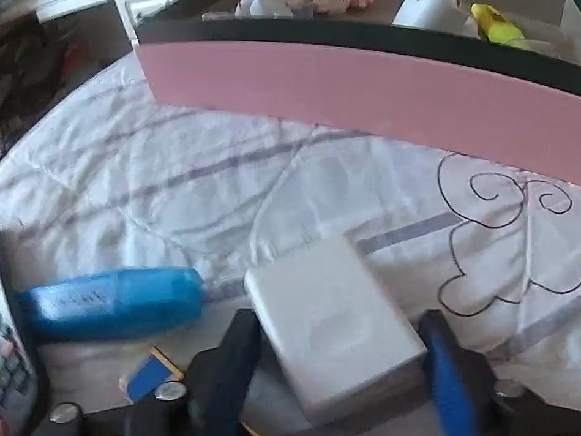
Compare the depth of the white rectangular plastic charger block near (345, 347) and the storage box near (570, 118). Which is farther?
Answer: The storage box, by depth.
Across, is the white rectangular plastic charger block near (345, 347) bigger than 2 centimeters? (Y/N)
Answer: Y.
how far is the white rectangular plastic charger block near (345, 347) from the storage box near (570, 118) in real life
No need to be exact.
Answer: 13 centimeters or so.
